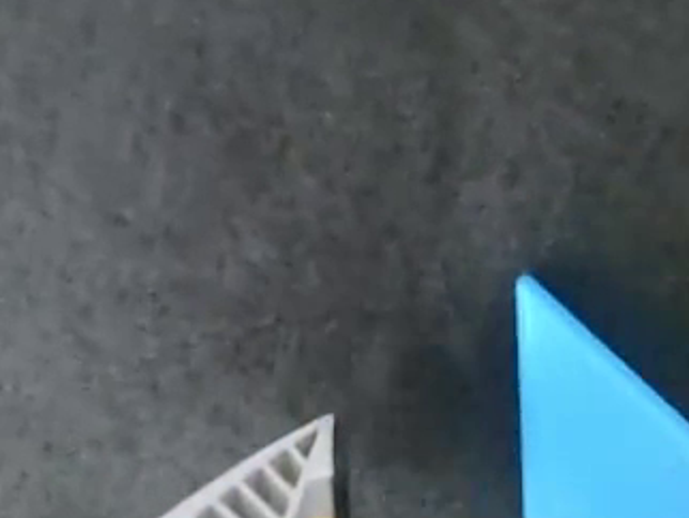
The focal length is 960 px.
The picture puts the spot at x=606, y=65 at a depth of one hundred fifteen millimetres.
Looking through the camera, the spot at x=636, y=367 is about one hundred eighteen millimetres away.
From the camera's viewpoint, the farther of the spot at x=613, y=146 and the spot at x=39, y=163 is the spot at x=39, y=163.
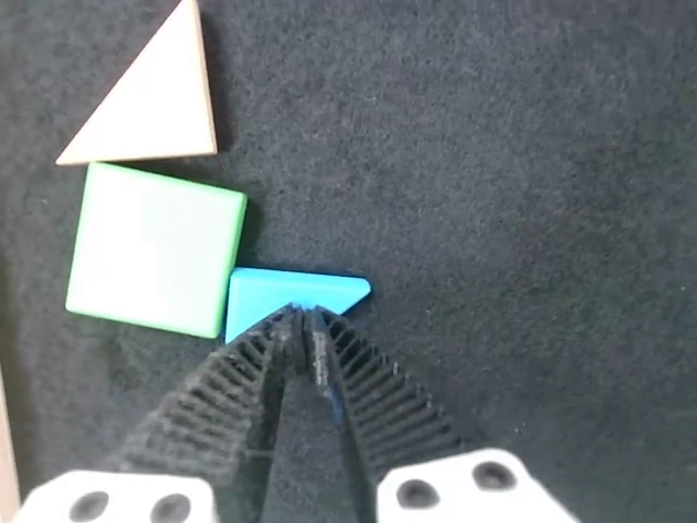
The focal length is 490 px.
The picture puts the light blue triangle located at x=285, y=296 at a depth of one hundred twenty-six millimetres.
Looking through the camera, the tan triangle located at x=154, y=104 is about one hundred seventeen millimetres away.
